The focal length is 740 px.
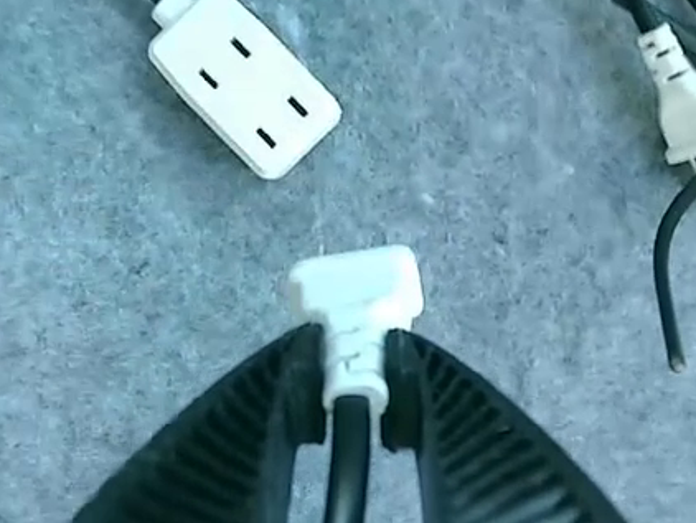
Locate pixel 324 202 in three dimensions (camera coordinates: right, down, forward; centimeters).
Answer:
(-0.7, -1.8, 22.1)

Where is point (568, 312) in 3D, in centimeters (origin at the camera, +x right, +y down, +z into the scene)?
(6.7, 1.6, 22.5)

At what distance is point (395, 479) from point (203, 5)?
0.484 ft

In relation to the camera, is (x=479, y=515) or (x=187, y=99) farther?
(x=187, y=99)

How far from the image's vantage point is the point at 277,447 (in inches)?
4.06

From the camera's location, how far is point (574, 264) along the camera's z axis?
0.733 ft

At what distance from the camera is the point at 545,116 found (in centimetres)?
21.8

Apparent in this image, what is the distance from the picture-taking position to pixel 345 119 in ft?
0.715

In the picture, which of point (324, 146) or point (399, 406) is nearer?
point (399, 406)

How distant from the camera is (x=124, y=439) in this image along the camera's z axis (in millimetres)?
229

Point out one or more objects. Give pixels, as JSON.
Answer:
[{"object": "white plug", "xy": [357, 287]}]

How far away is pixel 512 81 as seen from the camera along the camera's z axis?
0.217m

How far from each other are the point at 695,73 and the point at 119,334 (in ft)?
0.597

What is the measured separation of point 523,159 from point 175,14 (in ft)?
0.352

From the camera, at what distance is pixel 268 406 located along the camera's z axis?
109 mm

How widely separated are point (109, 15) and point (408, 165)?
0.313 feet

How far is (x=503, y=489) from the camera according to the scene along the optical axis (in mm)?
92

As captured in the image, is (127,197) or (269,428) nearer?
(269,428)
